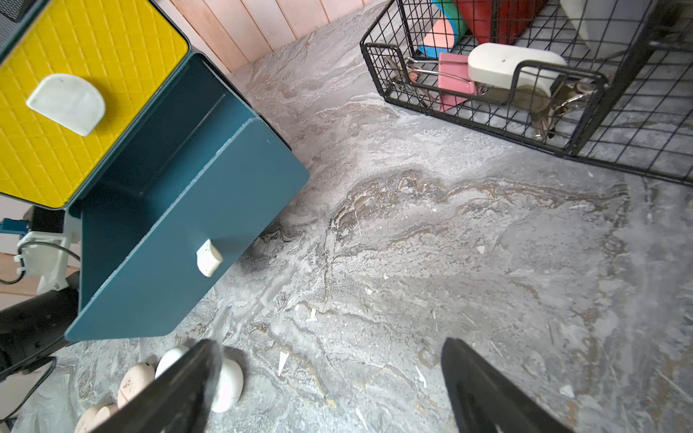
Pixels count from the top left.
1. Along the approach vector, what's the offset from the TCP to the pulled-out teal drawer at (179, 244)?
7.9cm
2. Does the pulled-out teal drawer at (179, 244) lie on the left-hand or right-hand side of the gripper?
left
